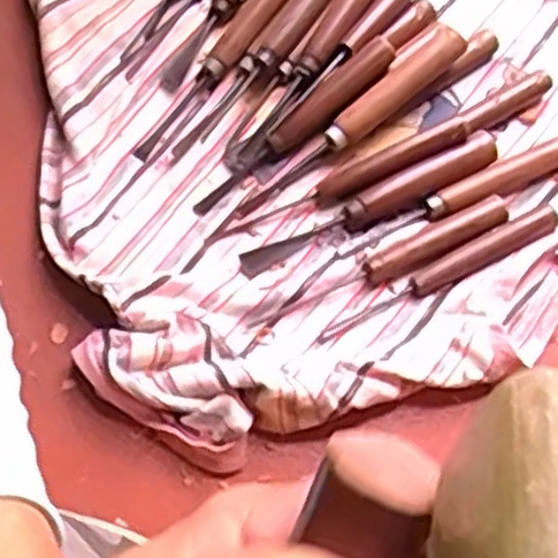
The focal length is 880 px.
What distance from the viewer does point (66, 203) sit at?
0.565m

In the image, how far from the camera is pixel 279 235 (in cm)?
58.4

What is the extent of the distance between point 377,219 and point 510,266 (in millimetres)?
93

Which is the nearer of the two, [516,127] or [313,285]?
[313,285]

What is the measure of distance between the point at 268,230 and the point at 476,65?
211mm

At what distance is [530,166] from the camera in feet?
2.008

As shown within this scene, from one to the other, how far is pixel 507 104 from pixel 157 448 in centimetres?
34.0

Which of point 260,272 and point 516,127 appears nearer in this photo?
point 260,272

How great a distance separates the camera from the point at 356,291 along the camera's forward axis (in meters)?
0.573

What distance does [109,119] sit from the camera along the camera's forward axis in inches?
23.56

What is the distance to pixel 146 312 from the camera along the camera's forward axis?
528 mm

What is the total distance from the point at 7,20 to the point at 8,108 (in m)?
0.078

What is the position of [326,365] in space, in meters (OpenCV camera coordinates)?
(0.029, 0.052, 0.545)

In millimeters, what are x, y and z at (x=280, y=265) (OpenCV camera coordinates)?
(1, -9, 571)

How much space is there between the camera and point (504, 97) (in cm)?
63.2

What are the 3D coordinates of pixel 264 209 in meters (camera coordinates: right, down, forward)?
(-0.010, -0.046, 0.591)

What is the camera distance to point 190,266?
22.17 inches

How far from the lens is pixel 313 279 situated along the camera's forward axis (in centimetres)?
57.4

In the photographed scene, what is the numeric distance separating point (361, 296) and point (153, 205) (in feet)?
0.488

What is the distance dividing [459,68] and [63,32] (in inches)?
11.34
